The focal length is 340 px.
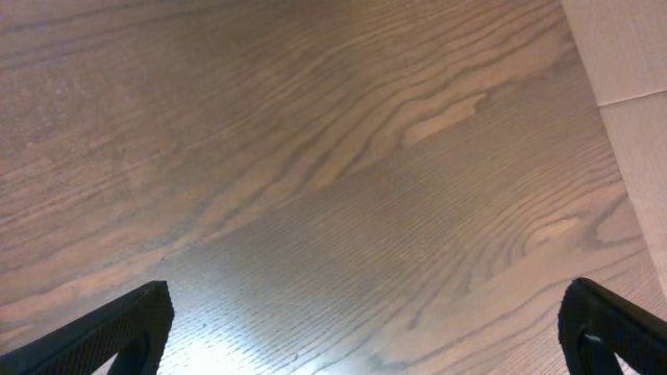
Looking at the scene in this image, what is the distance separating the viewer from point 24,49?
0.270 m

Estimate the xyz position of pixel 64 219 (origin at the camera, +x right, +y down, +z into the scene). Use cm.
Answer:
(-22.0, 2.8, 27.6)

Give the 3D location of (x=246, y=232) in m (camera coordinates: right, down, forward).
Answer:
(-0.078, 0.044, 0.316)

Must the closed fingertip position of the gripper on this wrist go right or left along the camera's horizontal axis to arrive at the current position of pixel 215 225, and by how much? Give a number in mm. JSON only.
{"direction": "left", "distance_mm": 105}

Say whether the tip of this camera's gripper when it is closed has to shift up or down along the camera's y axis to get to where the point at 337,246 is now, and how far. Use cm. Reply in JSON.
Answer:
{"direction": "down", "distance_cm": 2.6}

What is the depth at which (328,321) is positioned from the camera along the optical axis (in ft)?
1.103

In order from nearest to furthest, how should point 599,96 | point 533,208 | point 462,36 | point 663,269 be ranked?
point 462,36 < point 533,208 < point 599,96 < point 663,269

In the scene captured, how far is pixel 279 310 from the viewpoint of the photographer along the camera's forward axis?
324mm

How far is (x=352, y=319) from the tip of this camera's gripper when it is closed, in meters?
0.269

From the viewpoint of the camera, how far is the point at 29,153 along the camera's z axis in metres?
0.270

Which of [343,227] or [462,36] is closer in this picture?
[343,227]

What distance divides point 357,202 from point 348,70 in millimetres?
135

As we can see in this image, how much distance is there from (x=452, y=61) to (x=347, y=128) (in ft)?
0.484

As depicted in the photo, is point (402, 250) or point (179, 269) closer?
point (179, 269)

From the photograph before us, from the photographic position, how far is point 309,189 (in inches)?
13.06

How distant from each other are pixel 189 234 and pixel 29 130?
150 mm

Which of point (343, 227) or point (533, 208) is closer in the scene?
point (343, 227)

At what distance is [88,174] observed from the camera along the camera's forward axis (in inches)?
11.06

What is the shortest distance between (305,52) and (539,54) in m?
0.290

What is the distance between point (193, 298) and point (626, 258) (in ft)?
1.767

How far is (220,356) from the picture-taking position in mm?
309

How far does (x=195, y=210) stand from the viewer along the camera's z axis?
0.997 feet

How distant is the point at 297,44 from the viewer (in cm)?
32.9

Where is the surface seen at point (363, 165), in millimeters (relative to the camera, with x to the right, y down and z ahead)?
(34, -21, 347)

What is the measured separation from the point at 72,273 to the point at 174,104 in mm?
165

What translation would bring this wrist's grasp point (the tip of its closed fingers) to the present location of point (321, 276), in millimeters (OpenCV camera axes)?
(-8, 55, 240)

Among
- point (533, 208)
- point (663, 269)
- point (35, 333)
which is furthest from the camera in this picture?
point (663, 269)
